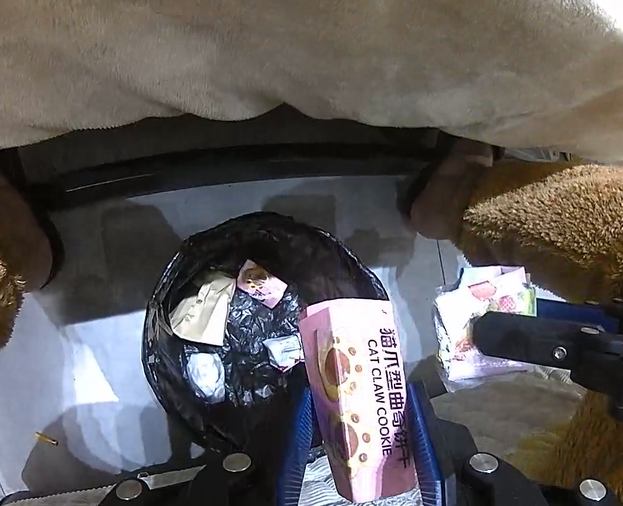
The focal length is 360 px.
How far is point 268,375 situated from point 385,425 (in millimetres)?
366

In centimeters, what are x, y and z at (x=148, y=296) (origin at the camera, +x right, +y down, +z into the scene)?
(-21.3, 5.0, 44.0)

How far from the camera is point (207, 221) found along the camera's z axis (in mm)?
480

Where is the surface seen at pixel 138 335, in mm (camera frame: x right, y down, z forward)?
(-228, 97, 429)

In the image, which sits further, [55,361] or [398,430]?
[55,361]

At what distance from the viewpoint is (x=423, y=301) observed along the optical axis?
0.573 m

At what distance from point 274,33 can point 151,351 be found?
0.886ft

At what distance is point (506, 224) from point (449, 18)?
0.263 metres

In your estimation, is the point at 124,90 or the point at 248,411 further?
the point at 248,411

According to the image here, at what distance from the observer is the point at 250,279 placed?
17.83 inches

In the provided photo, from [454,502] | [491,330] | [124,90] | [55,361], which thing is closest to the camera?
[454,502]

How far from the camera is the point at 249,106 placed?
20.0 centimetres

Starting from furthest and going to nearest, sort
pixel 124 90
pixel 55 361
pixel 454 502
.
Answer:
pixel 55 361
pixel 124 90
pixel 454 502

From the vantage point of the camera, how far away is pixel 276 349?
44.4 cm

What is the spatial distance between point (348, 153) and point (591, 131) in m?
0.307

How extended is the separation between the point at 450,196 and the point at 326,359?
37.6 cm

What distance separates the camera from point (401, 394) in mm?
103

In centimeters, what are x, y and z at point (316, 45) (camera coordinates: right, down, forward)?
(-0.1, -9.5, 14.7)

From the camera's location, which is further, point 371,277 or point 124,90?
point 371,277

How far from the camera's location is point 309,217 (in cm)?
52.9

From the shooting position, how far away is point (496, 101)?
21.2 cm

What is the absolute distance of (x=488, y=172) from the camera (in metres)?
0.392

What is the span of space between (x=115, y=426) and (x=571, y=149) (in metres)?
0.638
